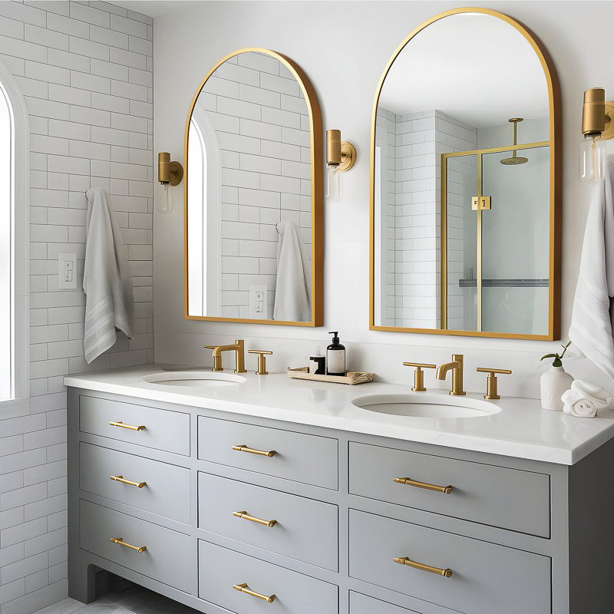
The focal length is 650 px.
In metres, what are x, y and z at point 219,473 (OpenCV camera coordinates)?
(-0.30, 0.57, 2.23)

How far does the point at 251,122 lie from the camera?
283 cm

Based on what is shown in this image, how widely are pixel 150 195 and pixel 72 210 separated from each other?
1.46 ft

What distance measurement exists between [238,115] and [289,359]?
1094mm

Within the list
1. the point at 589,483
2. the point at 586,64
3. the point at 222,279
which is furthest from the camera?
the point at 222,279

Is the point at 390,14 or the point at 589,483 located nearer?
the point at 589,483

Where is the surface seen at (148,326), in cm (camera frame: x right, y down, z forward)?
(-78, 10, 322)

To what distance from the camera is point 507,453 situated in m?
1.61

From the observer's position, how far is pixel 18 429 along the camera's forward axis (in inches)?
105

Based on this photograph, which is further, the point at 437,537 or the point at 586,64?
the point at 586,64

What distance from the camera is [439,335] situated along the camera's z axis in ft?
7.75

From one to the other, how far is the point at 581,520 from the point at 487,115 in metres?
1.32

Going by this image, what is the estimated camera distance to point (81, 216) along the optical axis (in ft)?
9.55

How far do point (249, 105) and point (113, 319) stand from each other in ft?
3.67

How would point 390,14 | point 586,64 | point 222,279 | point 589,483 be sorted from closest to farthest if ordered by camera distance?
point 589,483 < point 586,64 < point 390,14 < point 222,279

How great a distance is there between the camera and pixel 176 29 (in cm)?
311

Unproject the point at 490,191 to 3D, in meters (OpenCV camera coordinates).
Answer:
(0.62, -0.39, 2.21)

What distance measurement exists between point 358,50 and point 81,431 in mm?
1919

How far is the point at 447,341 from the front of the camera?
2.35m

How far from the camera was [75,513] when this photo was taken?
279cm

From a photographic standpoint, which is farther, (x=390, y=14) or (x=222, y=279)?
(x=222, y=279)

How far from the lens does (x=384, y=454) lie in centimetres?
184

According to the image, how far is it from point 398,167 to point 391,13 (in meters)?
0.58
